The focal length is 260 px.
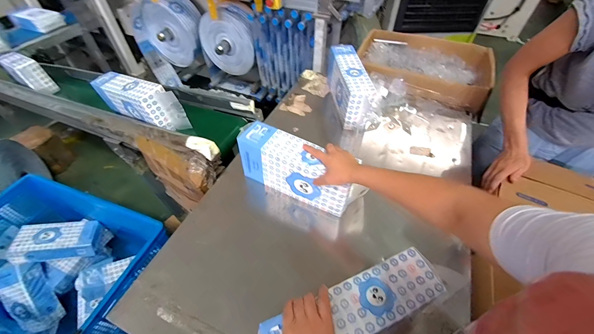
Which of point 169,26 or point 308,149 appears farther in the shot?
point 169,26

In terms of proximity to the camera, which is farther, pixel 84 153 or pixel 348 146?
pixel 84 153

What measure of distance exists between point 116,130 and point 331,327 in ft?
3.322

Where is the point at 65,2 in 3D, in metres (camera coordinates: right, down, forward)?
(-1.785, -1.267, 1.992)

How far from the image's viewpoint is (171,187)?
3.286 feet

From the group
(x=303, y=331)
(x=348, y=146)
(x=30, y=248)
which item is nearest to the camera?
(x=303, y=331)

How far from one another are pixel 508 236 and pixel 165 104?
929 mm

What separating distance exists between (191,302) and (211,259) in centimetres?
9.6

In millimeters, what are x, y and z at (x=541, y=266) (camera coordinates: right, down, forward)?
(239, 97, 252)

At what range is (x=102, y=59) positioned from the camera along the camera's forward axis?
84.42 inches

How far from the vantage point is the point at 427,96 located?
3.402 feet

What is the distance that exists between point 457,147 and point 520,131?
17.0 centimetres

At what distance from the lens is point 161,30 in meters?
1.885

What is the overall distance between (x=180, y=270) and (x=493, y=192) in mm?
879

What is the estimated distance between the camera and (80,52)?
212.6 cm

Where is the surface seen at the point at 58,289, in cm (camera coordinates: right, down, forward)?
(-113.6, 58.3, 123.1)

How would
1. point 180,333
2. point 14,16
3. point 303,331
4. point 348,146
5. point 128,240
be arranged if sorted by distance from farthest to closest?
point 14,16 > point 128,240 > point 348,146 > point 180,333 > point 303,331

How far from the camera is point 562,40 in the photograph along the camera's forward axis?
603 millimetres

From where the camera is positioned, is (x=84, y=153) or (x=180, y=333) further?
(x=84, y=153)

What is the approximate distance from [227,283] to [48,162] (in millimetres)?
1940

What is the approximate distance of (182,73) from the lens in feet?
7.663

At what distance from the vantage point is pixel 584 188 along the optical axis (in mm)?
721

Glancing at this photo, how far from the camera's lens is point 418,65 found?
3.947 feet
